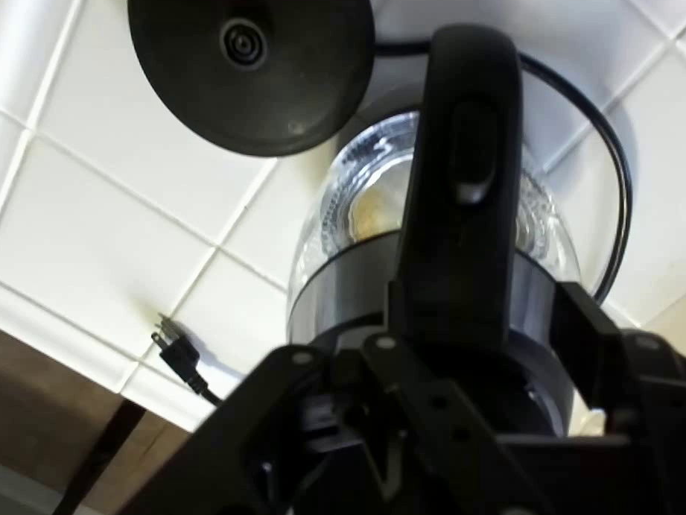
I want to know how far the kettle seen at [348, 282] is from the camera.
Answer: 20.9 cm
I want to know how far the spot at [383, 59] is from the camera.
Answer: 34.9 cm
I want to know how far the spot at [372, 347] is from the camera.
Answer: 12.4 cm
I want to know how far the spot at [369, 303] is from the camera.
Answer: 19.6 cm
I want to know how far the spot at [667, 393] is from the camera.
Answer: 9.6 cm
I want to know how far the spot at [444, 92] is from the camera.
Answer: 20.0 cm
